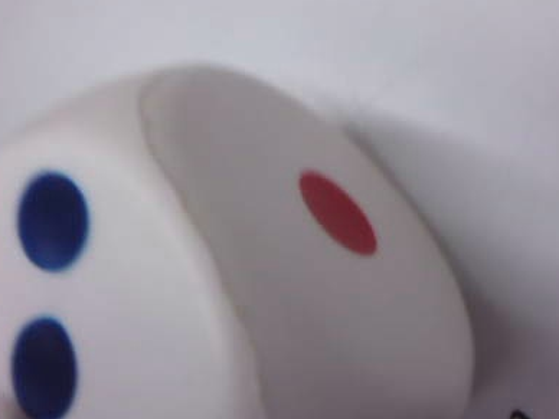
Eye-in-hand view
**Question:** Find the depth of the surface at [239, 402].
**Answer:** Approximately 3.6 in.

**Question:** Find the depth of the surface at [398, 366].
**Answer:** Approximately 4.5 in.

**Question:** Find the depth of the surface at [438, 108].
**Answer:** Approximately 6.3 in.

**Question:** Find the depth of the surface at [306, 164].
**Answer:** Approximately 5.0 in.

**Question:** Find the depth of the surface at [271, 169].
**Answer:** Approximately 4.6 in.

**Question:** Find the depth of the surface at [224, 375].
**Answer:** Approximately 3.6 in.

